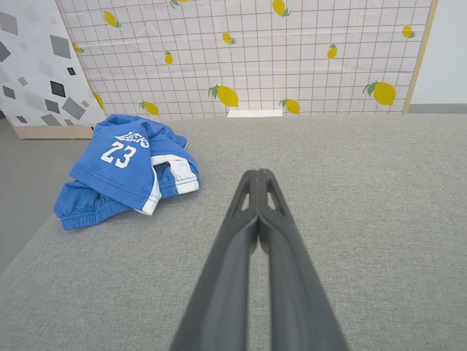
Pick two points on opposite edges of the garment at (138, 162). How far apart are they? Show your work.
Actual span ≈ 15.7 cm
Opposite edges: (70, 175), (189, 154)
Apparent span = √((189 − 70)² + (175 − 154)²) = 121 px
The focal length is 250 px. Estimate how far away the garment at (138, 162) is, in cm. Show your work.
Depth = focal length × actual span / apparent span = 250 × 15.7 / 121 = 32.4 cm
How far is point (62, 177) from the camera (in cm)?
101.0
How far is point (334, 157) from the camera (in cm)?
35.8
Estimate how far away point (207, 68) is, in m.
0.940
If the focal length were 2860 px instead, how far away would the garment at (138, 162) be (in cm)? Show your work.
Depth = focal length × actual span / apparent span = 2860 × 15.7 / 121 = 371.1 cm
